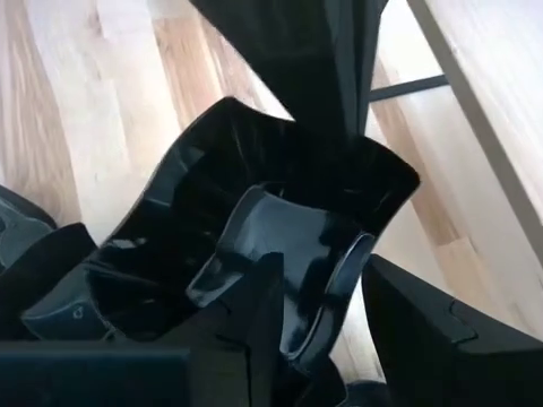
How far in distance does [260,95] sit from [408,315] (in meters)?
0.29

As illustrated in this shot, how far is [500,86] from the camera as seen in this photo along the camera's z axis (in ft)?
0.57

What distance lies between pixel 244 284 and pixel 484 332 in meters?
0.05

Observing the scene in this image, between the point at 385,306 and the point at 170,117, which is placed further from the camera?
the point at 170,117

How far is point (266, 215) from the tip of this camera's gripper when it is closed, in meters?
0.03

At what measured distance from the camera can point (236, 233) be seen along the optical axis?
0.12m

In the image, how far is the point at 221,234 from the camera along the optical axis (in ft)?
0.39

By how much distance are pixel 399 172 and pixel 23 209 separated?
0.27 m

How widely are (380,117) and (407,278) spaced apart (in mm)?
283

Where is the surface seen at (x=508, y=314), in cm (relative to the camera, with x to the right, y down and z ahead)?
(19.7, 9.2, 29.1)

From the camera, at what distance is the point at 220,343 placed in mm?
57

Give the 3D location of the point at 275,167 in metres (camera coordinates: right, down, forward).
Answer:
(0.001, -0.011, 0.117)

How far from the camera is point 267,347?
0.250 ft

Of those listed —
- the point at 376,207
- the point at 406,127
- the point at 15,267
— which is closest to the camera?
the point at 376,207

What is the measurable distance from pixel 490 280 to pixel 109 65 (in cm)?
38.0

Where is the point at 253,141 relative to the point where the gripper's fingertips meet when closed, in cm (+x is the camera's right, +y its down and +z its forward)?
(-2.1, -3.9, 1.0)

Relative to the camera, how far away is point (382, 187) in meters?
0.11

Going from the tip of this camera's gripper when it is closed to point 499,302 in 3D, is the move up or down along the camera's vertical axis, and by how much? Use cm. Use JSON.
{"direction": "down", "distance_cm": 6.4}

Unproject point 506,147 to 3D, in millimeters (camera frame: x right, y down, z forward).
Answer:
(109, -26, 164)

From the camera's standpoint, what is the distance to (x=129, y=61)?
332 millimetres

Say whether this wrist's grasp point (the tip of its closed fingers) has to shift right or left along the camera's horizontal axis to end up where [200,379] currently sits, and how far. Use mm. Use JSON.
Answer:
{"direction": "left", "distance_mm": 23}

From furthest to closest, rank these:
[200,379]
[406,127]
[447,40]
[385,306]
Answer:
[406,127]
[447,40]
[385,306]
[200,379]

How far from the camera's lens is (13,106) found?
1.012ft

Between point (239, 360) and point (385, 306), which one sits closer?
point (239, 360)

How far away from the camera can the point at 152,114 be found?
1.042ft

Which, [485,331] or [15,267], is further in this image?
[15,267]
